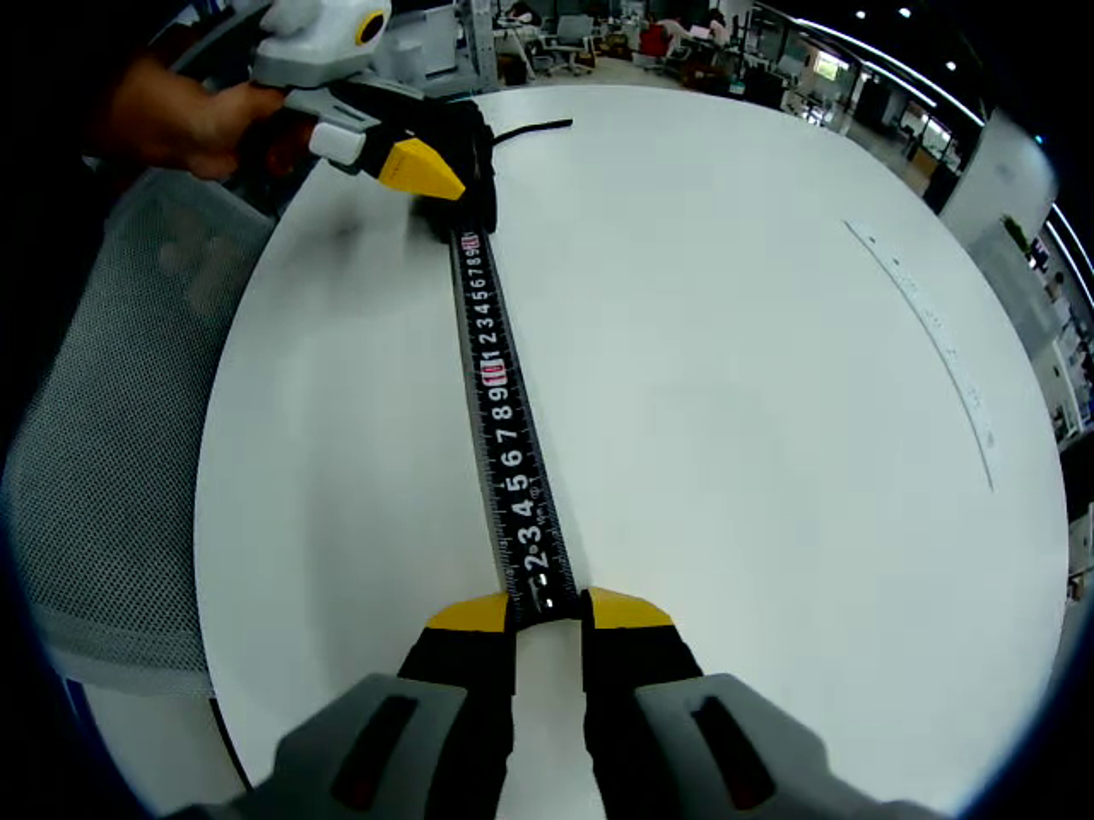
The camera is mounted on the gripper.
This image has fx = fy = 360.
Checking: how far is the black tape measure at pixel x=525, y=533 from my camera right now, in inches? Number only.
4.6
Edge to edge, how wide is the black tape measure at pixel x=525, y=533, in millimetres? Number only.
23
